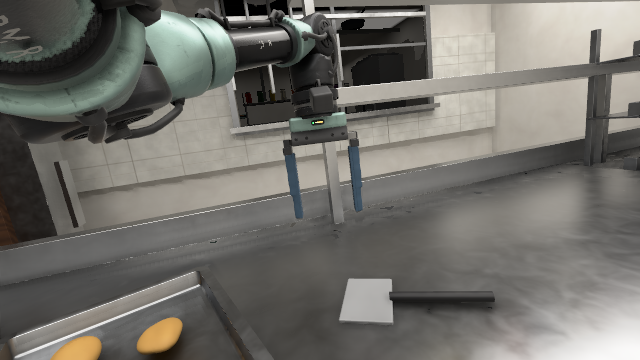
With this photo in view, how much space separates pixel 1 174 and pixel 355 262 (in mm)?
2186

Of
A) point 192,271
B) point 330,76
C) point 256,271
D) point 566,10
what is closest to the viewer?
point 330,76

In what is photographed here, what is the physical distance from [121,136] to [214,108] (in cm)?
278.1

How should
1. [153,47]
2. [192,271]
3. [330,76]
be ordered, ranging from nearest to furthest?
[153,47]
[330,76]
[192,271]

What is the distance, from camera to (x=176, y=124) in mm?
2658

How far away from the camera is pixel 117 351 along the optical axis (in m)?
0.485

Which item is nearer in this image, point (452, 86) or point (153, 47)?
point (153, 47)

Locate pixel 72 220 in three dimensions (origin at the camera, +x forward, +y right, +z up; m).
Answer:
(1.880, -1.615, -0.264)

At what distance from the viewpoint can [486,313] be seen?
1.534ft

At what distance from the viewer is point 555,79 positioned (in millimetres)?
1121

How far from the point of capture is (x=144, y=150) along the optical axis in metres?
2.615

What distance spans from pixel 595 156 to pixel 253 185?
8.599 feet

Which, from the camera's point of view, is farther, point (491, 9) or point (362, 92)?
point (491, 9)

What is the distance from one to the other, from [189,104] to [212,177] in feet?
2.389

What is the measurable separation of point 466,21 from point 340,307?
13.277ft

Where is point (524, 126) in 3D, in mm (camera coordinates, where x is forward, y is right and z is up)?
(3415, 2424, 634)

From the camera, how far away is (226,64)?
0.846 feet

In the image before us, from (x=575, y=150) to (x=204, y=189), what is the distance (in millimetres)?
2850

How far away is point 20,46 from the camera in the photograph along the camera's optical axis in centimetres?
7.3

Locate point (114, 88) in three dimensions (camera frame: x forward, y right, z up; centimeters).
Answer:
(11.4, -8.2, 3.6)

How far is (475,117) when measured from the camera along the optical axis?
3.619 metres

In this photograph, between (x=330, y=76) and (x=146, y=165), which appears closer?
(x=330, y=76)

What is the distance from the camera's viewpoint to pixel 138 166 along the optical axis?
2.621 meters
